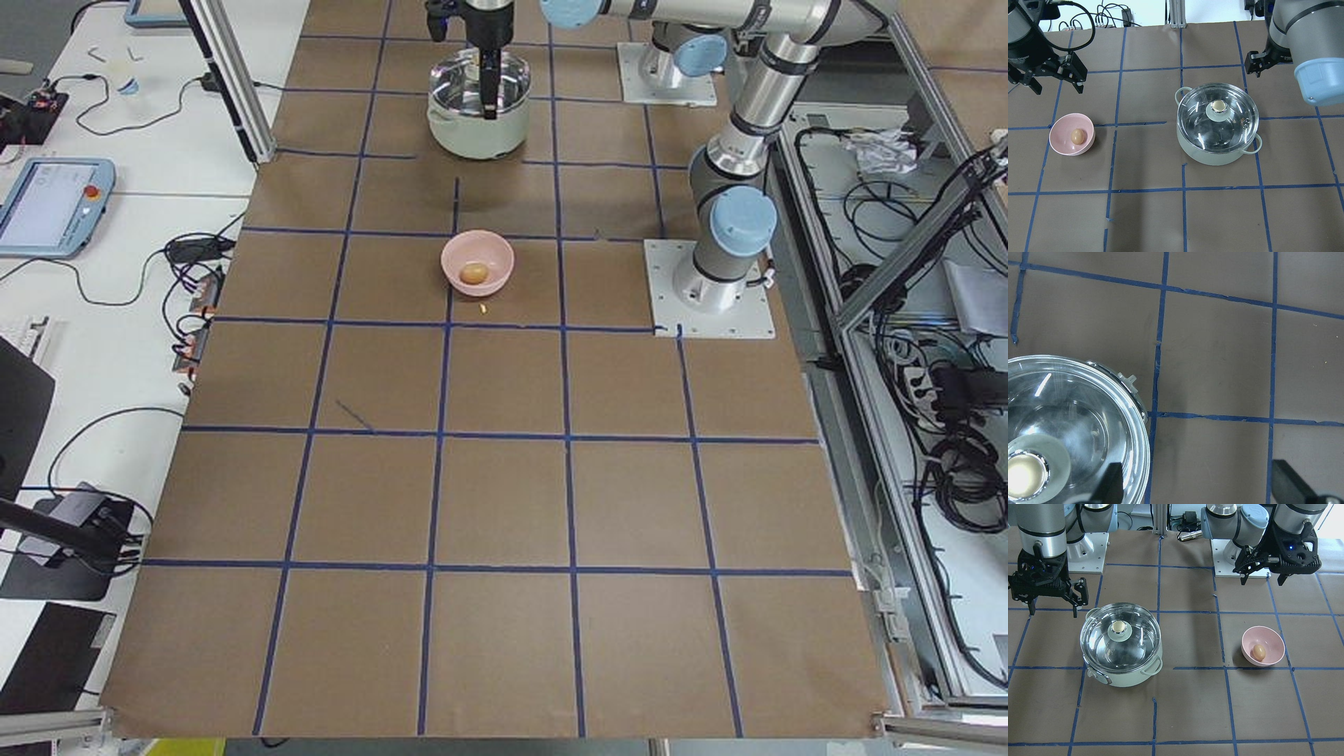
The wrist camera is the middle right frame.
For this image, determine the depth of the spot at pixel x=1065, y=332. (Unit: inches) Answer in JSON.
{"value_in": 16.4}
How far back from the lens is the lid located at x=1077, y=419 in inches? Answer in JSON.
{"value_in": 14.8}
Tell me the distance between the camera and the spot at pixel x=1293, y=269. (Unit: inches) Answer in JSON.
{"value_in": 20.6}
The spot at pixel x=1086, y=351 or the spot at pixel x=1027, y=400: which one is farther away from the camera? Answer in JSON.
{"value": "spot at pixel x=1086, y=351"}
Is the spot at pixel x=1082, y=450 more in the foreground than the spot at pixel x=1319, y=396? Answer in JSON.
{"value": true}
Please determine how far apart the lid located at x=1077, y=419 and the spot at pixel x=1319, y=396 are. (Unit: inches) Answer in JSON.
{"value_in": 18.7}
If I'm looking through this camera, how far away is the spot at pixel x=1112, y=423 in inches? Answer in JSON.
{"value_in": 14.7}
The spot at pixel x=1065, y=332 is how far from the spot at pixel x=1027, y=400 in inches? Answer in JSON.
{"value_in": 5.1}
